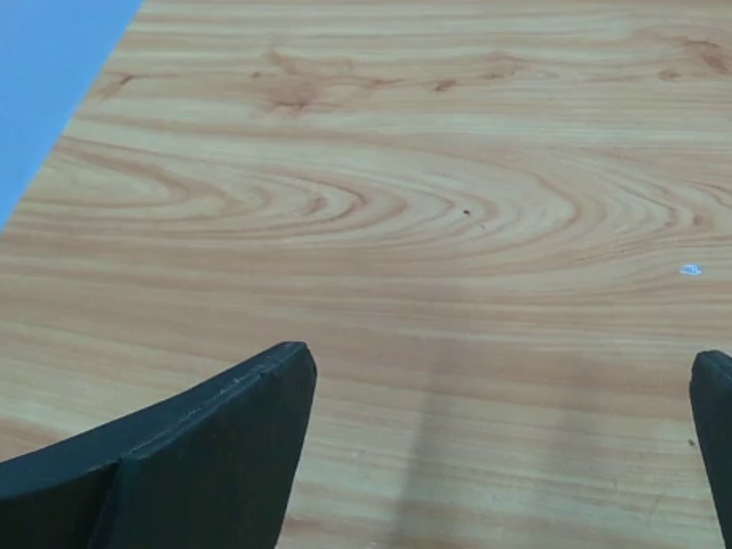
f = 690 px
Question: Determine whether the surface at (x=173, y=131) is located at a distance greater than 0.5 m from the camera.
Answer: Nope.

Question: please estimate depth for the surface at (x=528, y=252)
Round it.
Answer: About 0.25 m.

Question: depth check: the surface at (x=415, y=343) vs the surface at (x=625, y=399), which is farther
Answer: The surface at (x=415, y=343).

